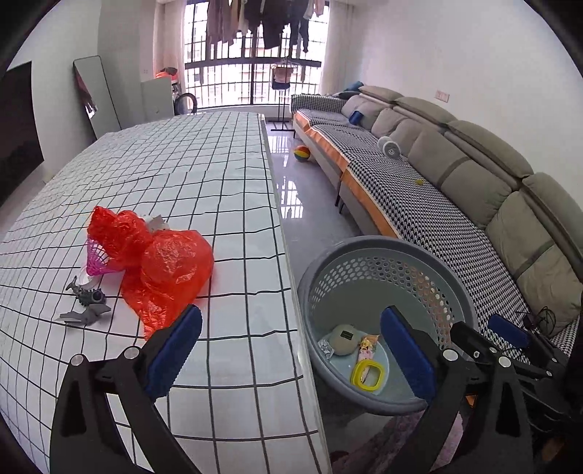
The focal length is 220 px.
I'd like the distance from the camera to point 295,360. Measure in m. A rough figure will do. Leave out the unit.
0.16
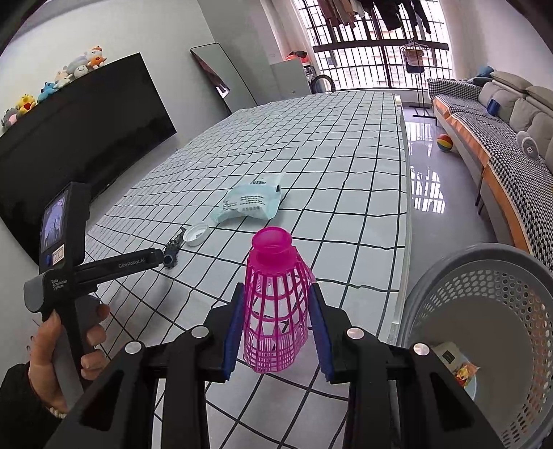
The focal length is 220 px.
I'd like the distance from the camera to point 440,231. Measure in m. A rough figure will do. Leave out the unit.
1.02
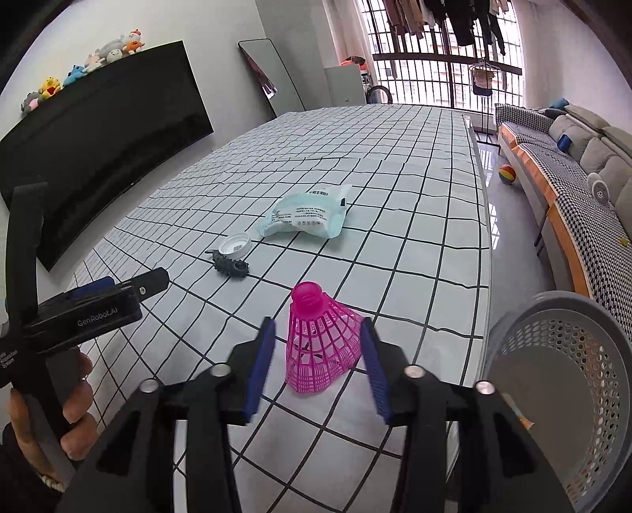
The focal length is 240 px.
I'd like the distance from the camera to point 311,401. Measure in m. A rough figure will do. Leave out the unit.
0.14
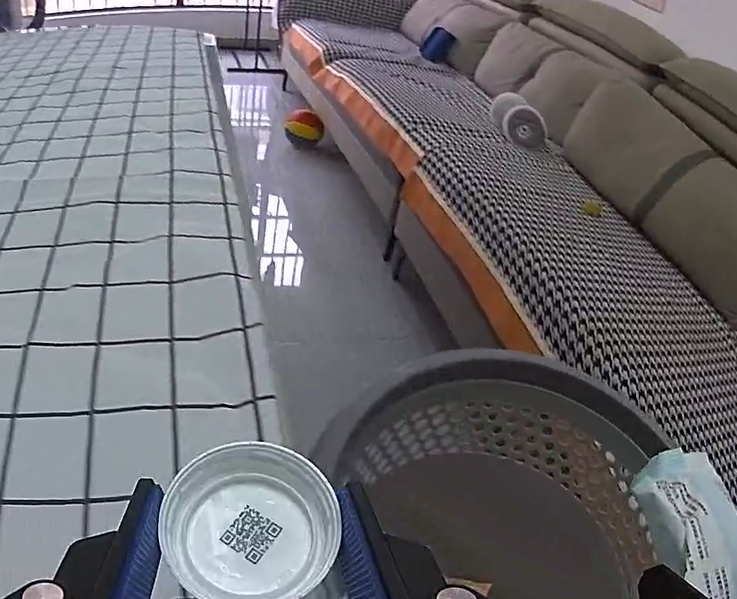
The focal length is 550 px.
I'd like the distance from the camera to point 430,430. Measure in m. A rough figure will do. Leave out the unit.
0.37
